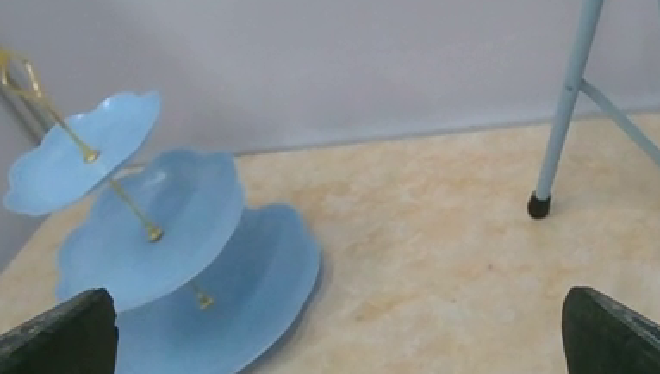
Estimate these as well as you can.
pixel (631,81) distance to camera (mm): 760
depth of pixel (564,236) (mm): 651
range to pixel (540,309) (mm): 601
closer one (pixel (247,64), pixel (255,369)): pixel (255,369)
